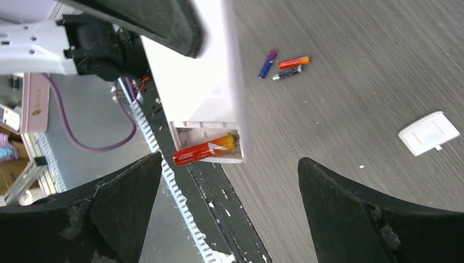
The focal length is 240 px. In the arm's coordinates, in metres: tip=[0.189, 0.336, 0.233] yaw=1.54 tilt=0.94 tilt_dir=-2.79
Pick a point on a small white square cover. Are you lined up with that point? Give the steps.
Small white square cover: at (432, 131)
Where the gripper would land, going straight down: (231, 158)
Gap right in the picture ≈ 0.153 m
Gap up in the picture ≈ 0.016 m
Picture right, in the arm's axes = (cos(yaw), sin(yaw)) = (cos(1.54), sin(1.54)) = (0.031, 1.000)
Picture up, in the arm's axes = (-sin(yaw), cos(yaw)) = (-1.000, 0.031)
Move = gap right × picture right + gap up × picture up = 0.153 × (0.031, 1.000) + 0.016 × (-1.000, 0.031) = (-0.011, 0.153) m
New position = tip + move = (0.189, 0.336) + (-0.011, 0.153) = (0.178, 0.489) m
Length of the move = √((-0.011)² + 0.153²) = 0.153 m
Lined up (within 0.02 m)? 0.153 ≥ 0.02, so no
